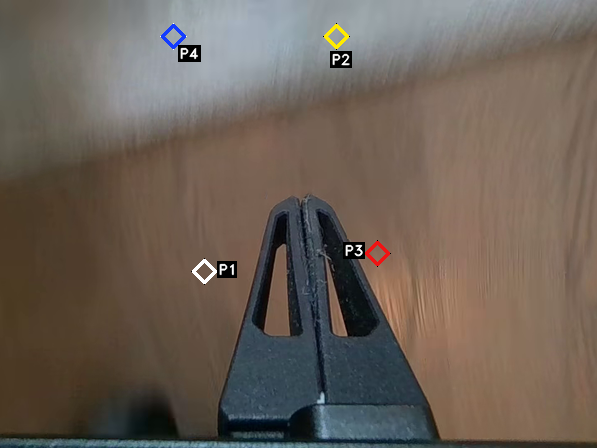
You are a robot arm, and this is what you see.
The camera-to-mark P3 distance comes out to 45.7 centimeters.
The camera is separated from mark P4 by 40.0 centimeters.
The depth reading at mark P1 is 49.4 centimeters.
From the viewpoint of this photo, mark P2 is 38.5 centimeters away.
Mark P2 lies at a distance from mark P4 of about 16.4 centimeters.
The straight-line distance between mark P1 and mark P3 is 21.0 centimeters.
